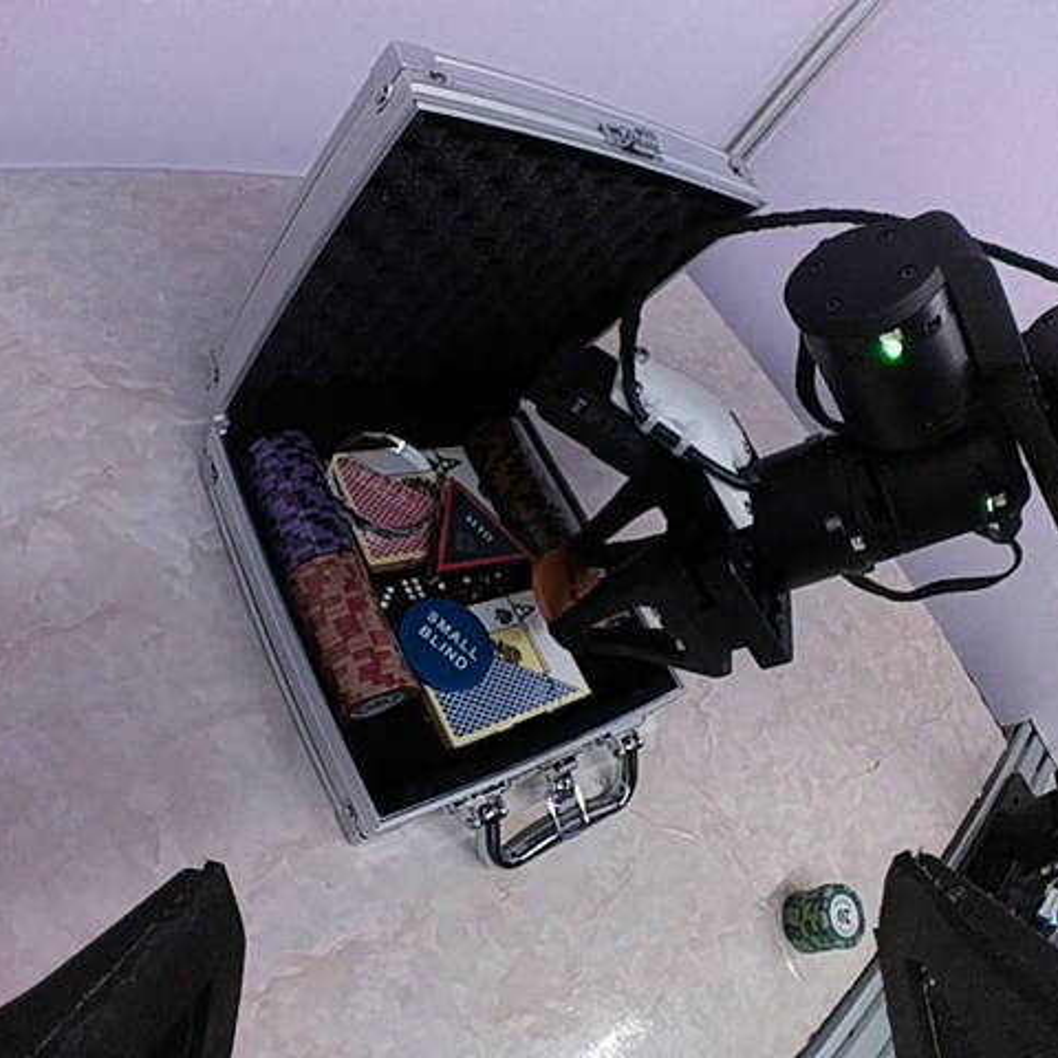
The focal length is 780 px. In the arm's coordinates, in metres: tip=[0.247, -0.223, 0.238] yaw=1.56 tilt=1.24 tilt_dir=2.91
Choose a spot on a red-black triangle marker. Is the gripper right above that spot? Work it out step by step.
Red-black triangle marker: pixel (472, 541)
Going straight down, the gripper lands at: (236, 1008)
Offset right in the image ≈ 0.071 m
Offset up in the image ≈ 0.236 m
Image right, in the arm's axes = (cos(yaw), sin(yaw)) = (cos(1.56), sin(1.56)) = (0.011, 1.000)
Image up, in the arm's axes = (-sin(yaw), cos(yaw)) = (-1.000, 0.011)
Move = offset right × image right + offset up × image up = 0.071 × (0.011, 1.000) + 0.236 × (-1.000, 0.011) = (-0.235, 0.074) m
New position = tip + move = (0.247, -0.223) + (-0.235, 0.074) = (0.012, -0.149) m
Distance to move = √((-0.235)² + 0.074²) = 0.246 m
Lined up (within 0.02 m)? 0.246 ≥ 0.02, so no
